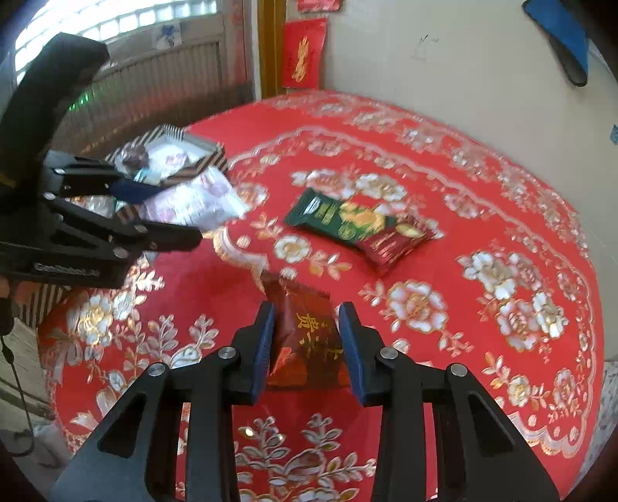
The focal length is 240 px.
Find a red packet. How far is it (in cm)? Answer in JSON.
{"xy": [303, 53], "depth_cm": 56.0}
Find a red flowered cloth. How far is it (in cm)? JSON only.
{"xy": [501, 295], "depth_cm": 16.6}
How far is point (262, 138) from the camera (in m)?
0.344
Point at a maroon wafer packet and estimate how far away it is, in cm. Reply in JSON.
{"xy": [393, 243], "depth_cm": 18.5}
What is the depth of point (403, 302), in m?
0.167
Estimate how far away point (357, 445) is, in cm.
10.4
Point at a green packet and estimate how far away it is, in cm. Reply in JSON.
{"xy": [346, 222], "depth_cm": 20.6}
